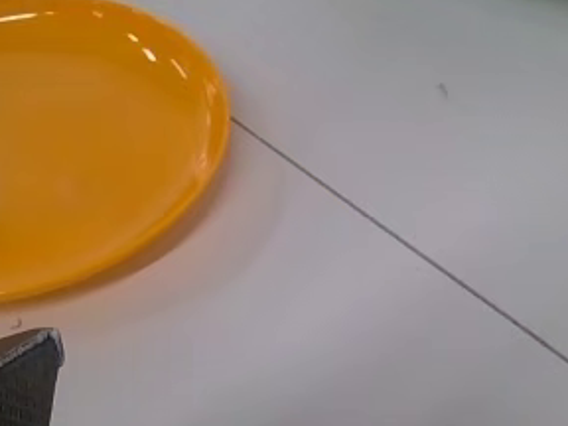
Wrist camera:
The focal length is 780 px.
Tell me how far into the scene the spot at 64,263 sits, measured from the camera.
Options: 16 cm | 28 cm | 5 cm | 9 cm

28 cm

What distance separates the spot at 64,263 from the spot at 105,93?
Options: 8 cm | 11 cm | 23 cm | 16 cm

11 cm

what is distance of the spot at 277,395 to the camera
Options: 25 cm | 51 cm

25 cm

Is the spot at 265,413 nearer the camera than the spot at 121,14, or is it the reverse?
Options: the spot at 121,14 | the spot at 265,413

the spot at 265,413

depth of the spot at 245,190
Options: 9 cm | 17 cm | 33 cm

33 cm

distance from the spot at 12,363 to the spot at 265,413?
Options: 9 cm | 34 cm | 17 cm

17 cm

